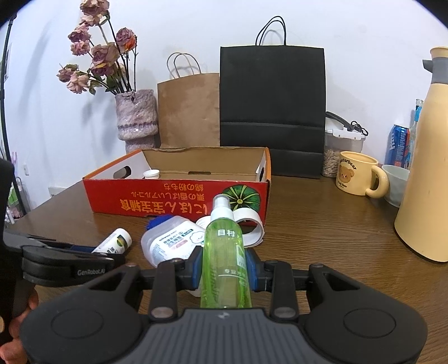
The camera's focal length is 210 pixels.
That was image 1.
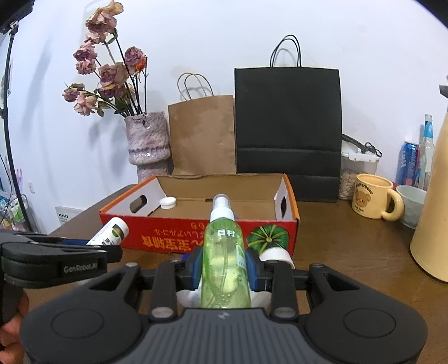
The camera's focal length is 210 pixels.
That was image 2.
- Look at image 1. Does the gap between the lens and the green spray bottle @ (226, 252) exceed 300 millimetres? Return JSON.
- {"value": false}
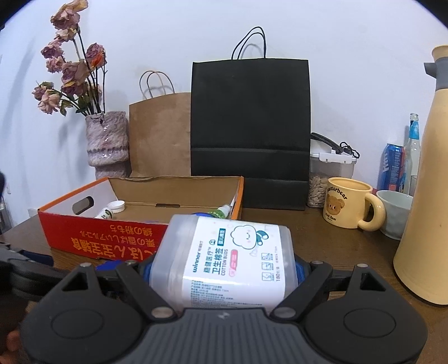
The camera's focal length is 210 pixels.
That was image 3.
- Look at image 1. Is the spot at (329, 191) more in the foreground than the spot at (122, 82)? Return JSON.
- {"value": true}
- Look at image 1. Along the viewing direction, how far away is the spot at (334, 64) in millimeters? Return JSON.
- {"value_mm": 436}
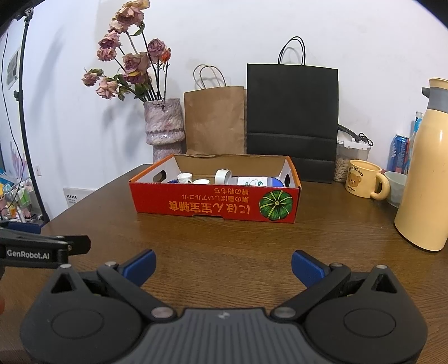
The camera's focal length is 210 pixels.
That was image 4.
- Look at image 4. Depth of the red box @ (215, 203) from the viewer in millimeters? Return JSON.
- {"value_mm": 379}
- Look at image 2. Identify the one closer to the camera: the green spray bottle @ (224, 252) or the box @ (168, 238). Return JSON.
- {"value": "green spray bottle"}
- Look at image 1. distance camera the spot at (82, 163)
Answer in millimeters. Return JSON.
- {"value_mm": 833}
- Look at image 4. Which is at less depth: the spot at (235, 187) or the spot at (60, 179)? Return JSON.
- {"value": "spot at (235, 187)"}
